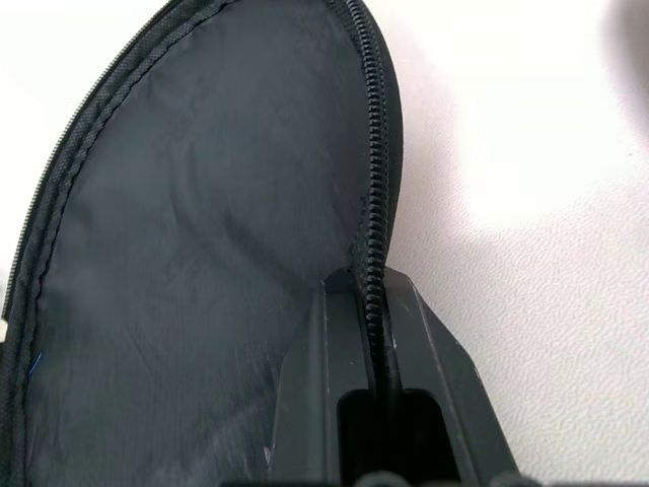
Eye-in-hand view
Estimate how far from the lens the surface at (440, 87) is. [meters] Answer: The camera is 0.15 m from the surface at (440, 87).
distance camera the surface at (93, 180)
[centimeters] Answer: Approximately 19 cm.
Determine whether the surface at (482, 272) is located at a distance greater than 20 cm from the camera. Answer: No
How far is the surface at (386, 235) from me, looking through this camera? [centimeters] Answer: Depth: 8 cm.
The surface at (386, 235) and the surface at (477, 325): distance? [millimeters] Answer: 47 mm
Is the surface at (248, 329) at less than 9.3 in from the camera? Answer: Yes
